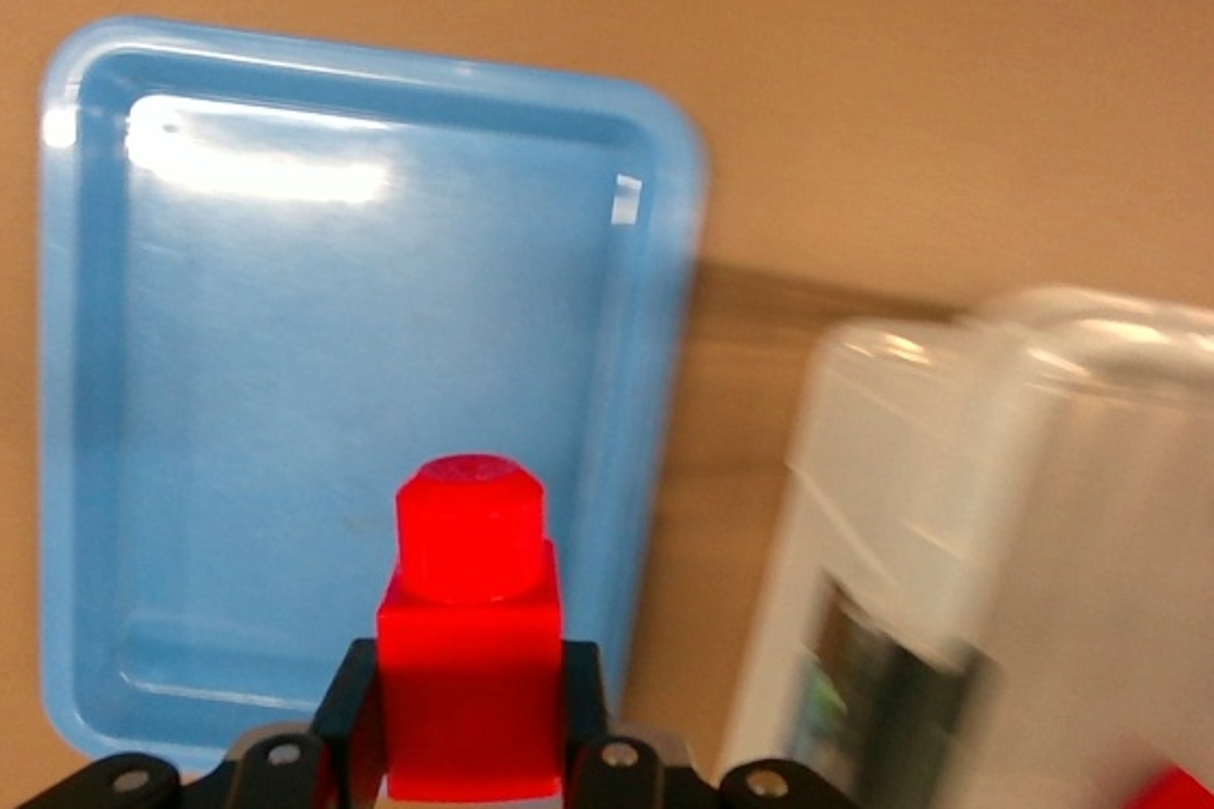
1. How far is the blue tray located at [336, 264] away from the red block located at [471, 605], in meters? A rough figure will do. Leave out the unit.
0.26
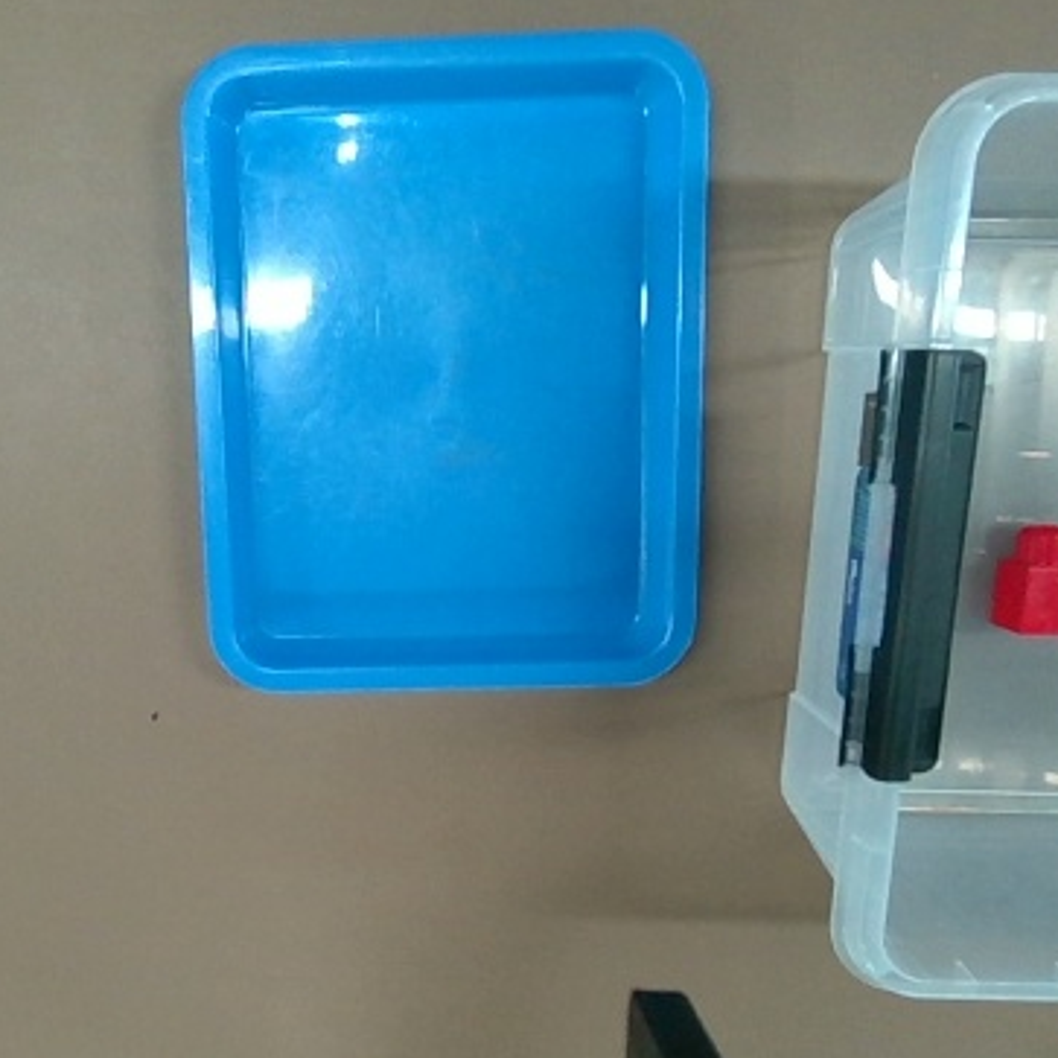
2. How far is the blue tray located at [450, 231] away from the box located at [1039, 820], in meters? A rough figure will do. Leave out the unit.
0.48
